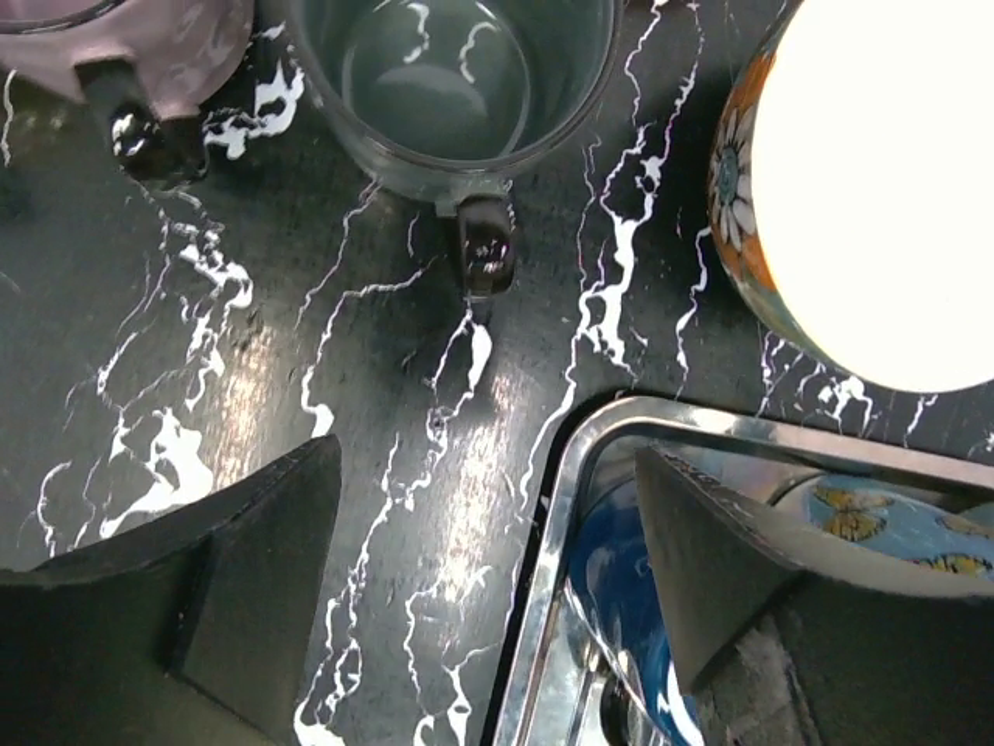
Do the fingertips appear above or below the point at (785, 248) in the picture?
The fingertips appear below the point at (785, 248) in the picture.
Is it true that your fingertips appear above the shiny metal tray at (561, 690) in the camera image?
Yes.
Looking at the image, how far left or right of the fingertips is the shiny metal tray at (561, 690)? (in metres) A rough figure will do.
0.03 metres to the right to line up with the shiny metal tray at (561, 690).
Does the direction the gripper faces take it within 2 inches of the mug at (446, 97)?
yes
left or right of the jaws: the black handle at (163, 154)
Easy: left.
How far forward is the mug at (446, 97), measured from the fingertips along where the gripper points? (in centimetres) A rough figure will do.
16 centimetres along the approach axis.
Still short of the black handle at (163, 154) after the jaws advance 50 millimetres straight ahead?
yes
